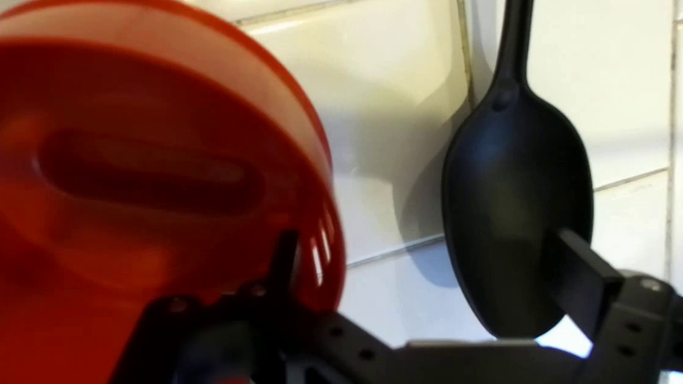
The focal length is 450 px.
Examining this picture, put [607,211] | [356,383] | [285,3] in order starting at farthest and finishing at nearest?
[607,211], [285,3], [356,383]

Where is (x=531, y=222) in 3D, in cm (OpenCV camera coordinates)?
(8.1, 1.3, 19.2)

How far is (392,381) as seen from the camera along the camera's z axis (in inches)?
2.98

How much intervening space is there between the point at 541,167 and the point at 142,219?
16.7 centimetres

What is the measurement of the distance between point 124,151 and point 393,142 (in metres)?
0.108

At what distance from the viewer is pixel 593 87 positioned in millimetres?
207

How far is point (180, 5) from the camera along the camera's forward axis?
162 millimetres

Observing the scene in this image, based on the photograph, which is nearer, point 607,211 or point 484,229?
point 484,229

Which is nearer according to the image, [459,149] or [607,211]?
[459,149]

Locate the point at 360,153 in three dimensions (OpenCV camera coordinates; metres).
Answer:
(0.008, -0.017, 0.192)

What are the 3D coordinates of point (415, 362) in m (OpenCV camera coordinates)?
(0.013, 0.031, 0.081)

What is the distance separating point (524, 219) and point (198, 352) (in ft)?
0.471

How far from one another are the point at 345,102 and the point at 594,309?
4.51 inches

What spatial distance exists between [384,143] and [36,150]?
0.135 metres

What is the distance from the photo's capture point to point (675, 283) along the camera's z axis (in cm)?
25.4

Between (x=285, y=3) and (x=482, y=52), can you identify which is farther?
(x=482, y=52)

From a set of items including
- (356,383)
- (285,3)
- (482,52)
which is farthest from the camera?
(482,52)

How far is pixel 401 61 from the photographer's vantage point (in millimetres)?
185

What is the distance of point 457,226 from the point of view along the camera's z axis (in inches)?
7.15

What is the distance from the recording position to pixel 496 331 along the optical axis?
0.192 m

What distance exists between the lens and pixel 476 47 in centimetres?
18.9

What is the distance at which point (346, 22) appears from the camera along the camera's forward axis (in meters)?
0.176

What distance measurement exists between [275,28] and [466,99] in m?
0.086
